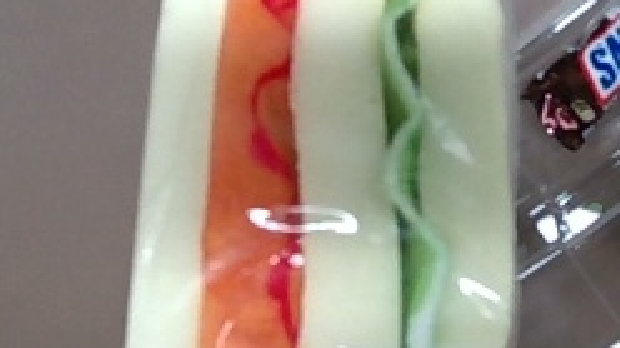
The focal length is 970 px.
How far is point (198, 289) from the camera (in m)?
0.13
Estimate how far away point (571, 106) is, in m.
0.47
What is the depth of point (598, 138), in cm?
50.3
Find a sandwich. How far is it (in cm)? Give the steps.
Location: (326, 291)
Opposite edges: (132, 296), (510, 324)
Size in pixels = √((510 - 132)² + (324 - 296)²) = 379 px
Real size ≈ 5.0 cm
Distance from the camera = focal length · real size / size in pixels = 970 · 5.0 / 379 = 12.8 cm
